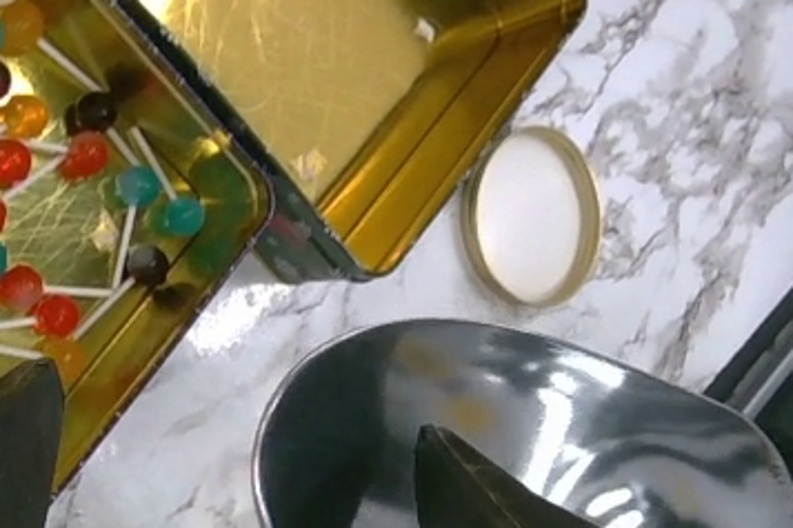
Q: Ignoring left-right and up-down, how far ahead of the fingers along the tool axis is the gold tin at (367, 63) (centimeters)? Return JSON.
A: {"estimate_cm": 23.9}
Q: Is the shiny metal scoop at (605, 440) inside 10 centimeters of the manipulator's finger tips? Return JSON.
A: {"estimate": true}
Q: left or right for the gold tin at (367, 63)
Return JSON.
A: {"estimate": "right"}
